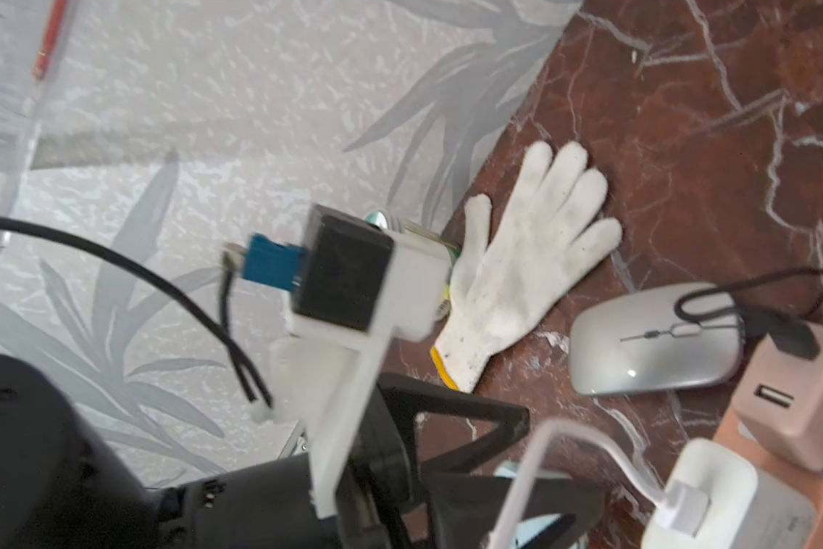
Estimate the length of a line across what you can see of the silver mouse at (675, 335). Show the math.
Real span ~ 10.0 cm
Edge pixels: (570, 346), (741, 329)
Span in pixels = sqrt((741 - 570)**2 + (346 - 329)**2) = 172 px
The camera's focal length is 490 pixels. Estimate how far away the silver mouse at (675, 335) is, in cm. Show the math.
Distance from the camera = focal length * real span / span in pixels = 490 * 10.0 / 172 = 28.5 cm
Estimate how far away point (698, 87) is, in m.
0.322
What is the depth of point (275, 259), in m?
0.153
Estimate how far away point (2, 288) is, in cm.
44.6
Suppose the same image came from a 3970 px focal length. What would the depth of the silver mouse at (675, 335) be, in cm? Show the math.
Distance from the camera = focal length * real span / span in pixels = 3970 * 10.0 / 172 = 230.8 cm
